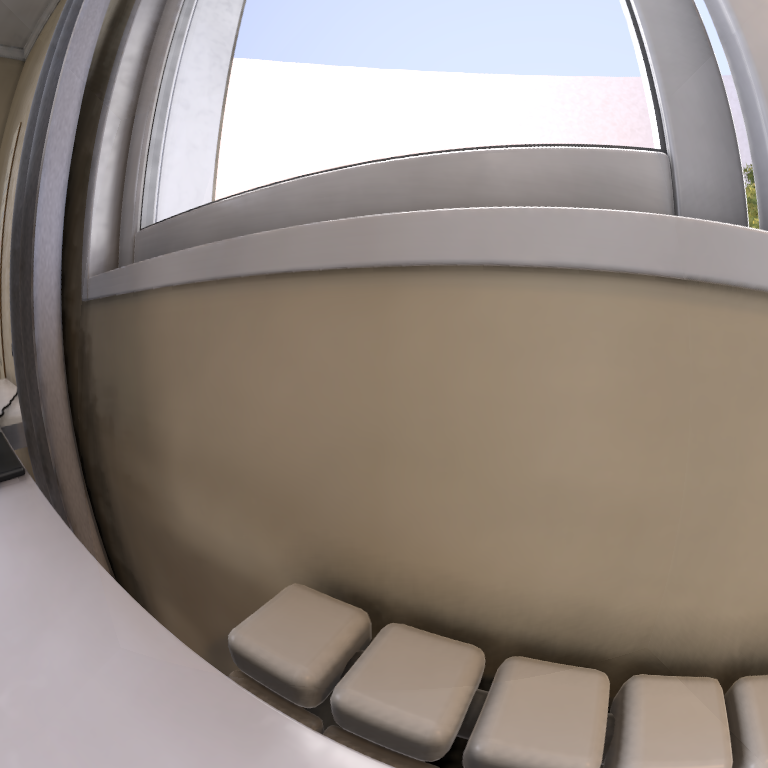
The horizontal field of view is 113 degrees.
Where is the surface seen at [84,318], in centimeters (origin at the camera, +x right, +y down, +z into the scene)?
(-41.7, -9.1, 42.6)

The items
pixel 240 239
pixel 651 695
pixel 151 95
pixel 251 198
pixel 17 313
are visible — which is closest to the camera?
pixel 651 695

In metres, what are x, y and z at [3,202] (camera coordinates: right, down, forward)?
(-1.390, -0.663, 0.821)

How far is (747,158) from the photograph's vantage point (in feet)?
47.178

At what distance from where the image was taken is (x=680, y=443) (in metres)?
0.153

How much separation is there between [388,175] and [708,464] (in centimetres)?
26.3

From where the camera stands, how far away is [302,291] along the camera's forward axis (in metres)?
0.241

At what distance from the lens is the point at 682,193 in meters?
0.160

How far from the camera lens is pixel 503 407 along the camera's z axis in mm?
194

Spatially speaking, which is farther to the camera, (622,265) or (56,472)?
(56,472)

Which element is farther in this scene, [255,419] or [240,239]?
[255,419]

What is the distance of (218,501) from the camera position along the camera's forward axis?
324 millimetres

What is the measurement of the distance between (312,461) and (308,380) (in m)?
0.056

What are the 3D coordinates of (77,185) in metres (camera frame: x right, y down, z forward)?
(-0.475, -0.308, 0.417)

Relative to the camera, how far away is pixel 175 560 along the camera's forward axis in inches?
15.76

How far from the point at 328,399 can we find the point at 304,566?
14.5 cm

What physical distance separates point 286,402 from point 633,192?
0.260 meters

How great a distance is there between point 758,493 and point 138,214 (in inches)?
25.32

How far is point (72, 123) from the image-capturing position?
1.061 ft

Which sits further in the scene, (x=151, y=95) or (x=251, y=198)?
(x=151, y=95)

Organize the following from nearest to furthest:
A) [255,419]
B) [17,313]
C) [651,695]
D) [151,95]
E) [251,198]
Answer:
[651,695]
[255,419]
[251,198]
[151,95]
[17,313]

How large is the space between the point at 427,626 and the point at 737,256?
293mm

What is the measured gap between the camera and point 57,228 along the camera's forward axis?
0.355 m
